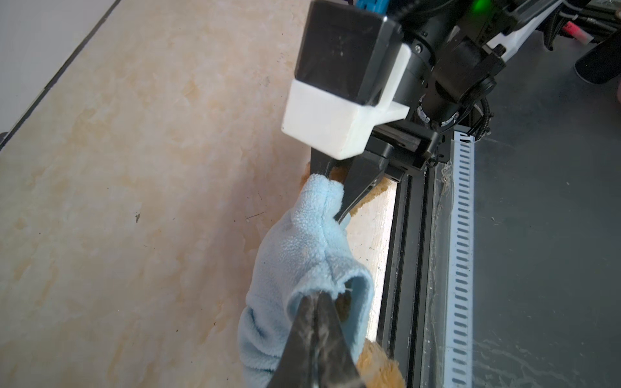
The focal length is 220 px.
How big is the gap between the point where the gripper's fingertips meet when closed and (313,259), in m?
0.03

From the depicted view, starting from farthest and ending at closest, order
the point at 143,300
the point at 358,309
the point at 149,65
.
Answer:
the point at 149,65, the point at 143,300, the point at 358,309

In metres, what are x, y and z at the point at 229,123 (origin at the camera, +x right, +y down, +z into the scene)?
(-0.163, -0.110, 0.418)

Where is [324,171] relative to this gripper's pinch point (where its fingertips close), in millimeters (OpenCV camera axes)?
(8, -60, 64)

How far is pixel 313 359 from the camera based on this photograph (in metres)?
0.07

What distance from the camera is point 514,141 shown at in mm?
417

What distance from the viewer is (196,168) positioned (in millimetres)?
386

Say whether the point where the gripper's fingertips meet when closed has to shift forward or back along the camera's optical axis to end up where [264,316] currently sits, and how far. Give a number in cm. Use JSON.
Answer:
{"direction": "forward", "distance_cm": 5.2}

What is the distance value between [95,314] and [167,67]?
1.420 feet

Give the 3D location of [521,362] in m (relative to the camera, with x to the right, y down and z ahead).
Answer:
(0.289, 0.234, 0.303)

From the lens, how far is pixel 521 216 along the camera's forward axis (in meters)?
0.37

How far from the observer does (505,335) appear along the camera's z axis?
0.31 metres

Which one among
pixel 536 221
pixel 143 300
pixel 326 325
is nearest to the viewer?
pixel 326 325

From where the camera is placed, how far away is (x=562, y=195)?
0.38m

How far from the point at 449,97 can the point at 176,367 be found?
55.6 centimetres

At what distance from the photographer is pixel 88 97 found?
0.43 m

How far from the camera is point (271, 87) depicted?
0.45 meters

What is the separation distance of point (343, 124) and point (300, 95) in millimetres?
20

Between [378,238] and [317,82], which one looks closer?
[317,82]

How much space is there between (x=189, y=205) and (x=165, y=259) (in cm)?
8.4

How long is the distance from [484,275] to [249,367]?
0.36m

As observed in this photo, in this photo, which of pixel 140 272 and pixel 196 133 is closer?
pixel 140 272

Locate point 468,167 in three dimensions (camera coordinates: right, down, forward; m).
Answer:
(0.283, -0.029, 0.397)

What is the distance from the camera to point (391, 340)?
311mm

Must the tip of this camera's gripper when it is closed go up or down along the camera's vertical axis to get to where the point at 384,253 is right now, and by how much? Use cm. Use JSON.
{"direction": "down", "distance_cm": 5.2}

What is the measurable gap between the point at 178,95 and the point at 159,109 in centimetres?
4.2
